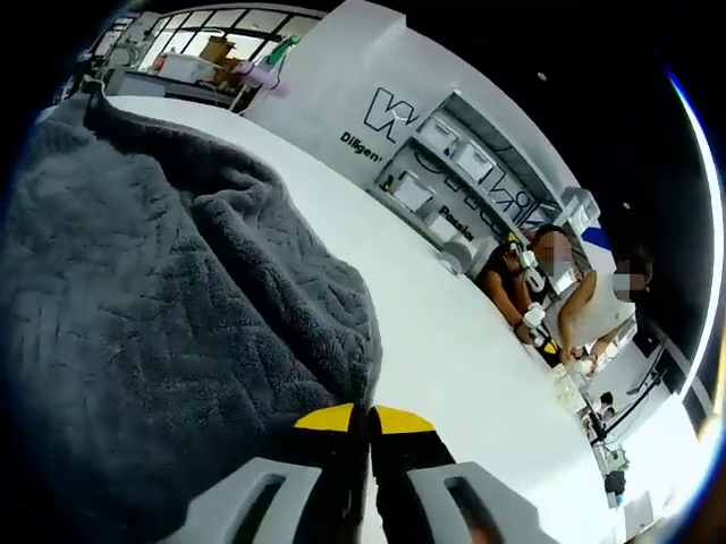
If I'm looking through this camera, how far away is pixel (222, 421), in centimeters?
Approximately 7.4 centimeters

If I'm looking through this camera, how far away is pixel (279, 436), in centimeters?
Approximately 7.2 centimeters

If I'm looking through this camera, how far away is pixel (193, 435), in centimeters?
Approximately 6.2 centimeters

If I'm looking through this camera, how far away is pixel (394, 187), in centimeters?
Approximately 214.2 centimeters

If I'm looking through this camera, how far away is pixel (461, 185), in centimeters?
Approximately 248.5 centimeters

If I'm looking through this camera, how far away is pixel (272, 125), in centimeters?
Approximately 203.3 centimeters

